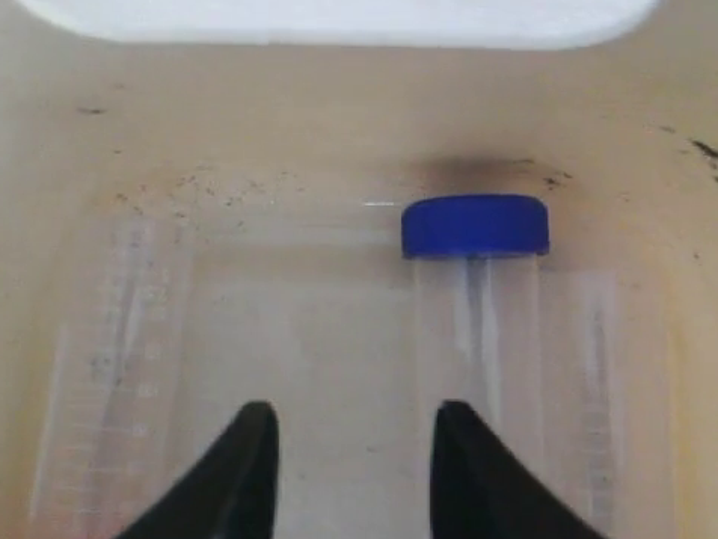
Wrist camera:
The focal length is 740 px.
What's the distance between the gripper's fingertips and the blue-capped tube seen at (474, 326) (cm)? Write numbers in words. eight centimetres
